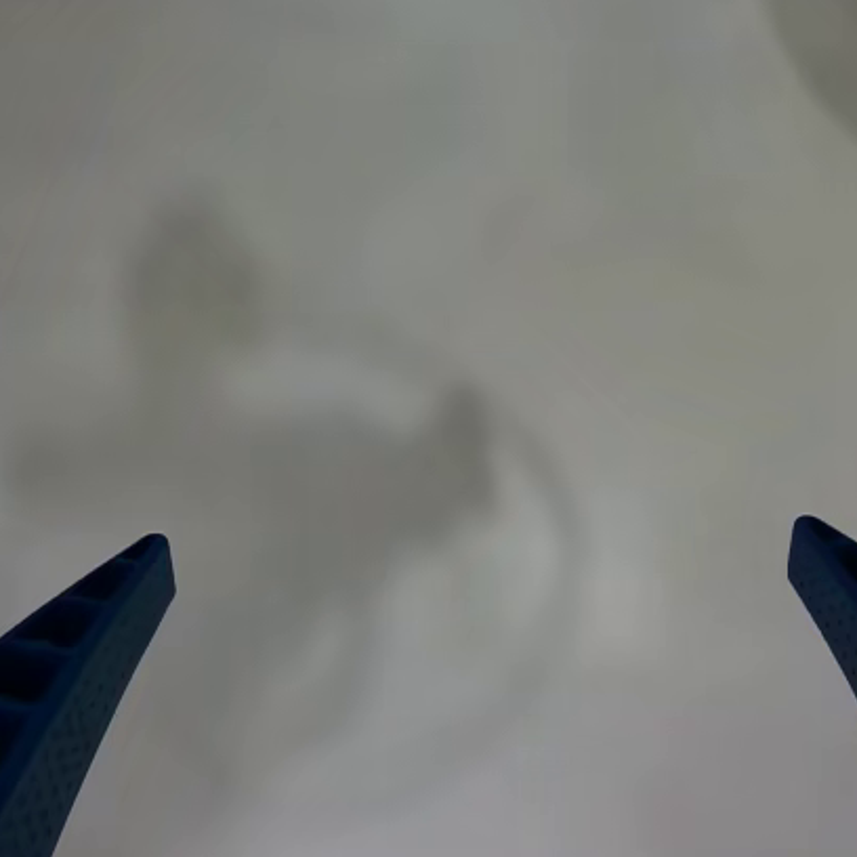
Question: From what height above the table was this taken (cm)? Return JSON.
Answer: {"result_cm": 33.5}

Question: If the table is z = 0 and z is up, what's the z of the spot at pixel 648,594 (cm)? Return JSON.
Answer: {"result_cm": 0.0}

